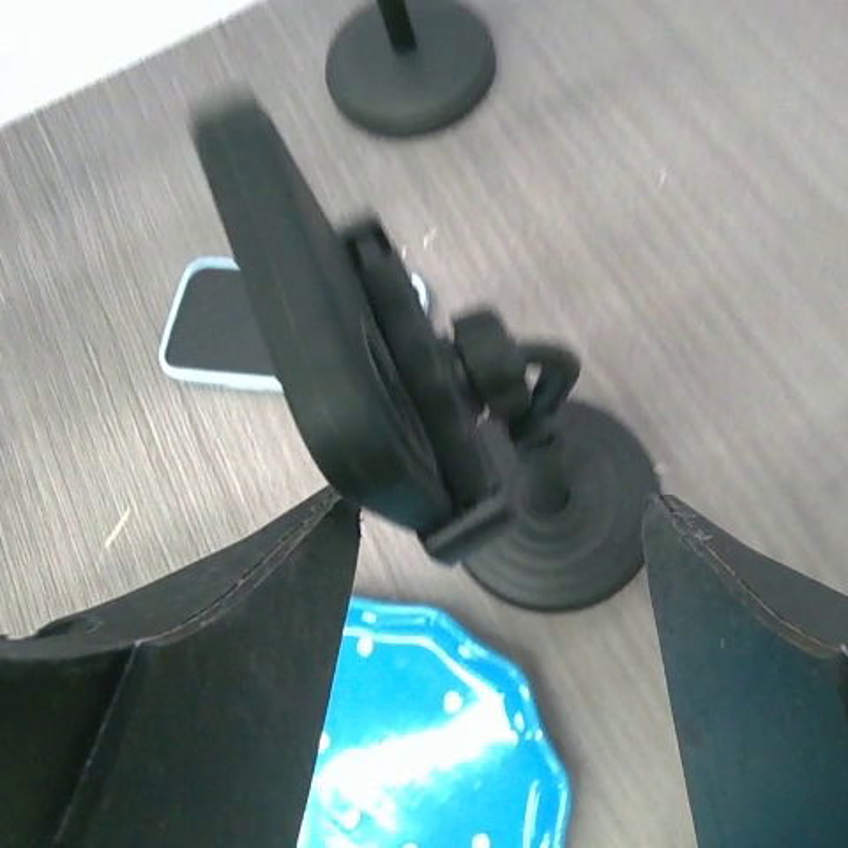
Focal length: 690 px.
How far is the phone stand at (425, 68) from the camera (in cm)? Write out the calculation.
Actual size ≈ 10.8 cm
Endpoints: (327, 68), (493, 68)
Size in the image = 493 − 327 = 166 px
Depth = focal length × actual size ÷ size in the image = 690 × 10.8 ÷ 166 = 44.9 cm
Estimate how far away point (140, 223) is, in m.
0.443
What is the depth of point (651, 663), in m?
0.336
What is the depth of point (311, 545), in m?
0.115
